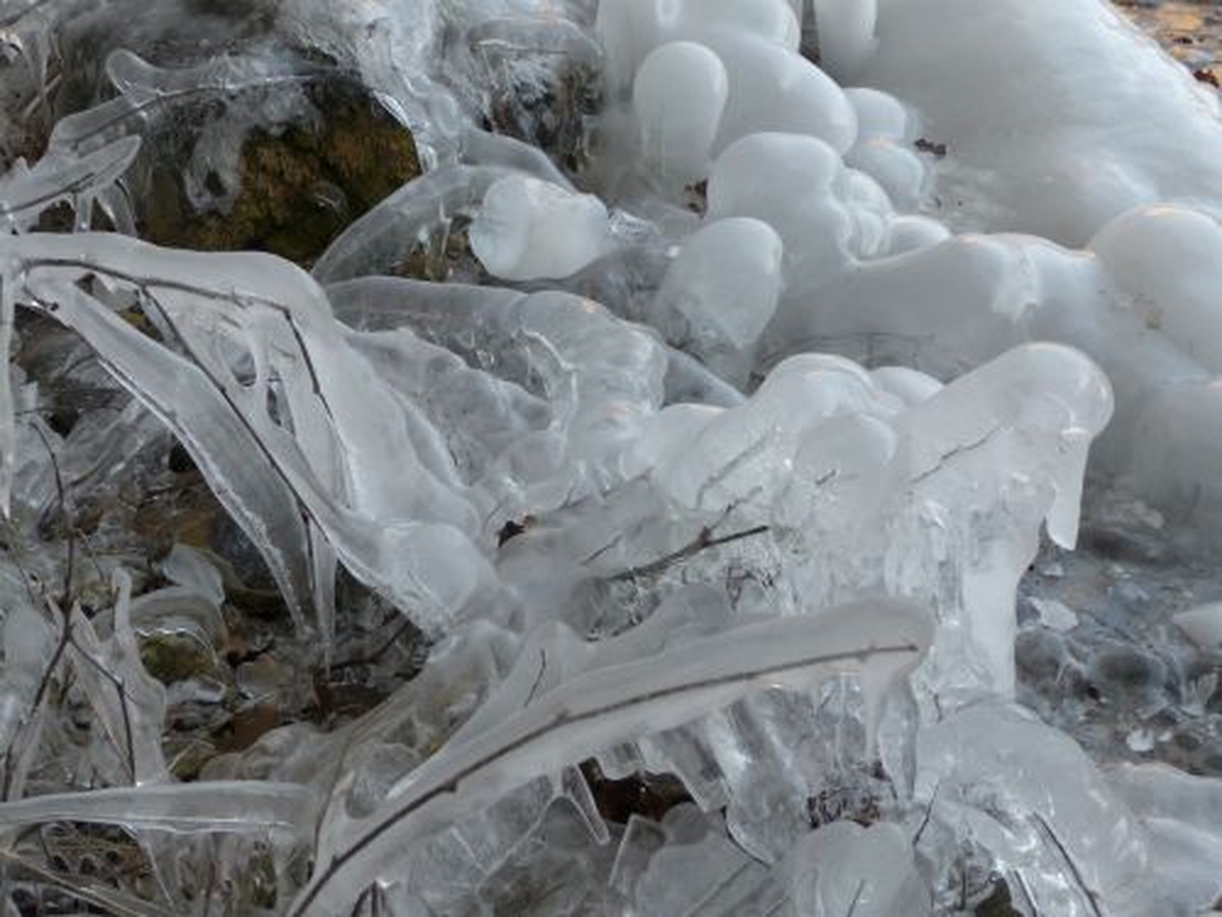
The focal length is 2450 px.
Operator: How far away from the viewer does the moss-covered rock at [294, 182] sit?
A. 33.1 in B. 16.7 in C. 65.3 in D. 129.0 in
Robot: C.
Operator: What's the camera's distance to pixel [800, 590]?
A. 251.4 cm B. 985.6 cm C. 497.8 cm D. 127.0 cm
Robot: D.
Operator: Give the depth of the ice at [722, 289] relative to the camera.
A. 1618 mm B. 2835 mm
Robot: A.
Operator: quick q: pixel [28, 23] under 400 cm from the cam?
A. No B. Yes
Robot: B.
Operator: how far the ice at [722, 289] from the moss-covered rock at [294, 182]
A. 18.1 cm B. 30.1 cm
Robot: B.
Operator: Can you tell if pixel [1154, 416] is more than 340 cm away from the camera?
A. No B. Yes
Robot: A.
